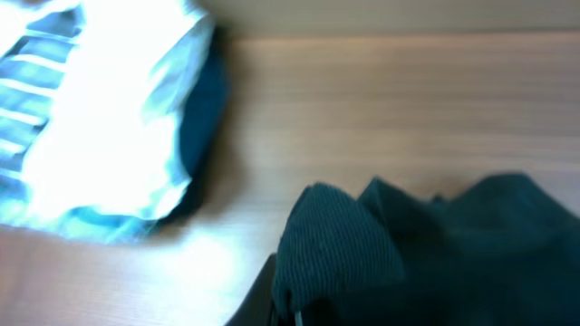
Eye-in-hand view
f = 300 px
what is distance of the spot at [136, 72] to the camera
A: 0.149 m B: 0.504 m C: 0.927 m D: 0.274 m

D

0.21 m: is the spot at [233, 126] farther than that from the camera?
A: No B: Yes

B

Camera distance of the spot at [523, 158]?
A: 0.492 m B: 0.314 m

B

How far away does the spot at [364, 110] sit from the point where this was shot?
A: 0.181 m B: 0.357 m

B

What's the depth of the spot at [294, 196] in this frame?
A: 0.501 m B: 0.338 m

B

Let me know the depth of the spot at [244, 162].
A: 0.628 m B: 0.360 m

B

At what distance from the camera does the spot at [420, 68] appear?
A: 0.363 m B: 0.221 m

A

